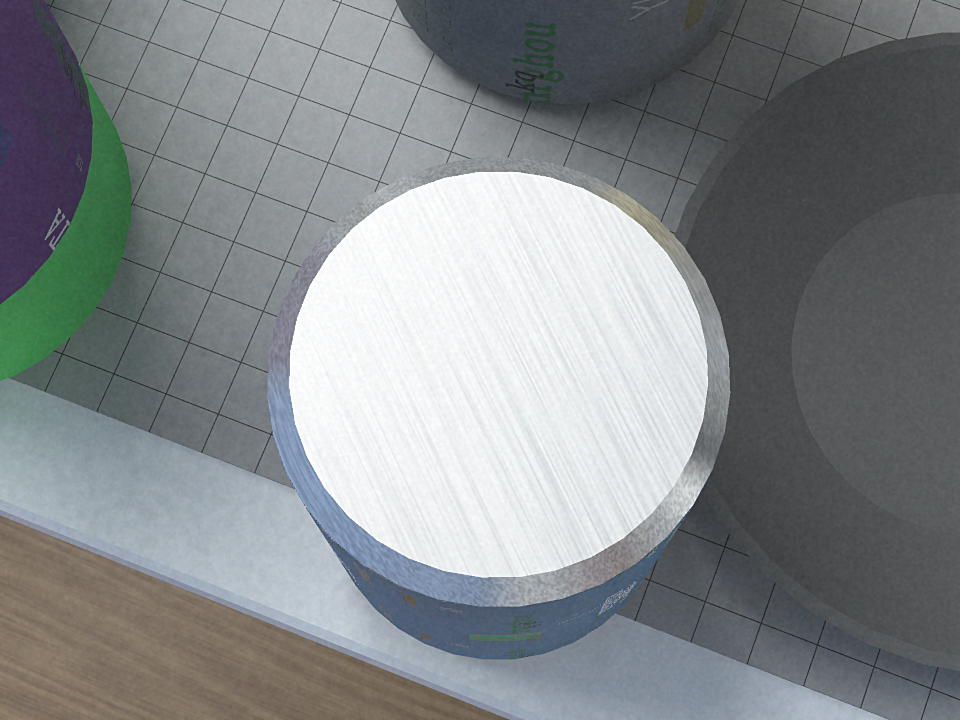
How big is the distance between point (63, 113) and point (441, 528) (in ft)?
0.408

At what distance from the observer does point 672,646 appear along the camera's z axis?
371mm

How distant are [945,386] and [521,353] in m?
0.144

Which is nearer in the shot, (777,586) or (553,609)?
(553,609)

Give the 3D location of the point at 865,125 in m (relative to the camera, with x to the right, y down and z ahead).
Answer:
(0.086, -0.052, 0.384)

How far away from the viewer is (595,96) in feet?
1.284

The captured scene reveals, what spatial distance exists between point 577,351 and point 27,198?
0.388 ft

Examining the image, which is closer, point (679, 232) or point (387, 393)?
point (387, 393)

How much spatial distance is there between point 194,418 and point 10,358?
0.042 m

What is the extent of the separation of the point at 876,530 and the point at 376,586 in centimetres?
12.7

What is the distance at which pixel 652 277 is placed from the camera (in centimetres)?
27.6

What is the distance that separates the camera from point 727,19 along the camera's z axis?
39.8 centimetres

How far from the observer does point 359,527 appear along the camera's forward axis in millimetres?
266

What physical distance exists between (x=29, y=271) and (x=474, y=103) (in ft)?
0.369

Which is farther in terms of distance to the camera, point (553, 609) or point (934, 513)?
point (934, 513)

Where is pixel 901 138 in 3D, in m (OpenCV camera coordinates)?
(0.094, -0.049, 0.386)

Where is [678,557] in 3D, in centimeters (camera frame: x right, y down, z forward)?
(4.3, 4.3, 37.5)

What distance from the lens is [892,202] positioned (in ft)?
1.279

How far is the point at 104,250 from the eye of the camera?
37.9 centimetres

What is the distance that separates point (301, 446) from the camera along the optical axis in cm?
27.0

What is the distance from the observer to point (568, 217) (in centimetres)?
27.8
